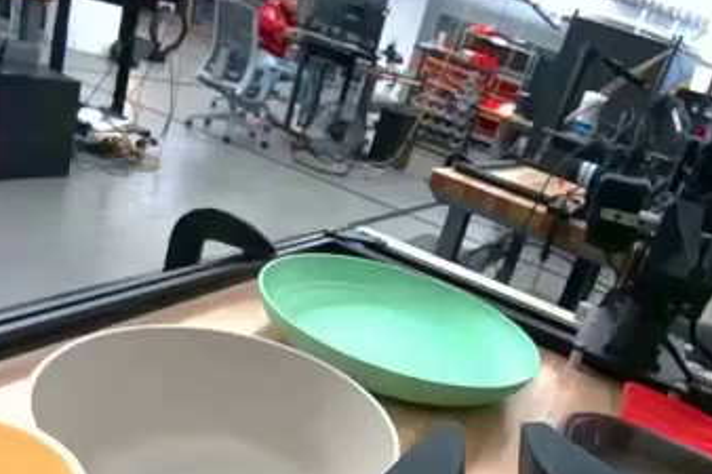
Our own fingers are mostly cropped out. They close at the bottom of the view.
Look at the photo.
| range to the white bowl at [232, 441] from gripper tips | 31.3 centimetres |
